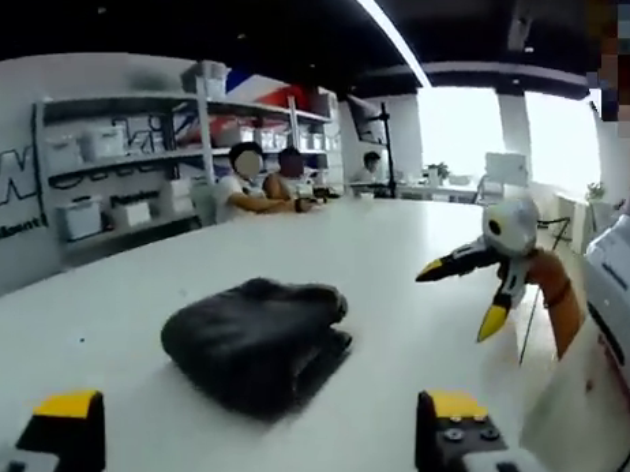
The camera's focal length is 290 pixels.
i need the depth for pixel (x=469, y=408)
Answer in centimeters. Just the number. 8
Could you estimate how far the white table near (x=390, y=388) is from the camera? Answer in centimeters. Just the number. 28
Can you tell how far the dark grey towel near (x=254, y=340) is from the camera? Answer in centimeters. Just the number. 27
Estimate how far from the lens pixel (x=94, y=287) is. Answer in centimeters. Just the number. 59
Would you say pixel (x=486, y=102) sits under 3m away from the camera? No.
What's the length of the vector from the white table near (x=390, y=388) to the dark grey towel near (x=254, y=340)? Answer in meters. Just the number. 0.16
